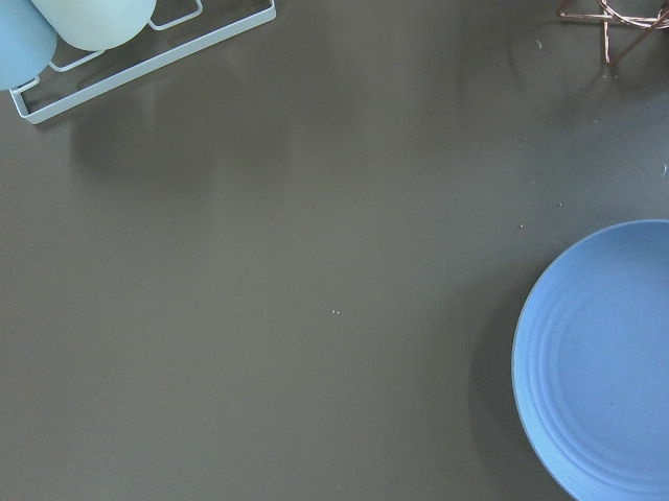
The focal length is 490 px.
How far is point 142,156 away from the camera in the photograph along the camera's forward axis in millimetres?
400

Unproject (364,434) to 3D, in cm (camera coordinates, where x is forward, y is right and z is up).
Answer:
(37.0, 2.2, -13.8)

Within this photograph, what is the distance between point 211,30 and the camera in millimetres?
413

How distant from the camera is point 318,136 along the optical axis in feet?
1.318

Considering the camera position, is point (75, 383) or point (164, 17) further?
point (164, 17)

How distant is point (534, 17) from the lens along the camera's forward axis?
415 millimetres

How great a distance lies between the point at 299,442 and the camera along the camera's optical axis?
0.370 m

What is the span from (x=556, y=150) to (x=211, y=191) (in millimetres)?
285

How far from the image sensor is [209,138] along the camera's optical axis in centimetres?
40.2

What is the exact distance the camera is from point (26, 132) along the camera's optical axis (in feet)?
1.323

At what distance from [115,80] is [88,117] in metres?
0.038

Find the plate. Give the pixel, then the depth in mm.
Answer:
[606, 365], 375 mm

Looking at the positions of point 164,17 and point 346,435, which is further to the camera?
point 164,17

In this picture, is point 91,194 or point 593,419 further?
point 91,194

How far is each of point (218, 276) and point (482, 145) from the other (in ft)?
0.785

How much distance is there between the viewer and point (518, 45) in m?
0.412

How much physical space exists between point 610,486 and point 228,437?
0.287 metres

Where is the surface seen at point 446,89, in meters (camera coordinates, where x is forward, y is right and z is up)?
(0.407, 0.094, 0.138)
